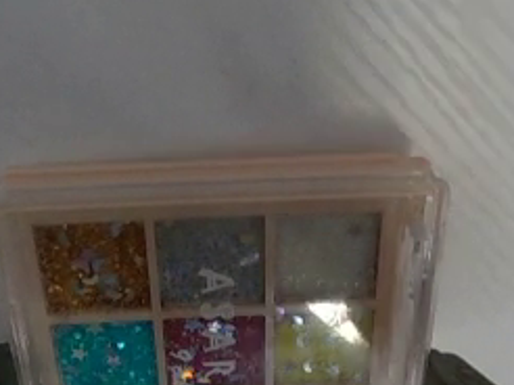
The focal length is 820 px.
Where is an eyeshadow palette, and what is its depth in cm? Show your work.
Pixel: (222, 316)
Endpoints: (12, 347), (430, 328)
Size in the image = sqrt((430 - 12)**2 + (347 - 328)**2) = 418 px
Actual size ~ 7.2 cm
Distance from the camera = focal length * actual size / size in the image = 820 * 7.2 / 418 = 14.1 cm
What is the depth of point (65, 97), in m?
0.122
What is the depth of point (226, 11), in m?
0.119
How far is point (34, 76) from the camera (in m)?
0.120
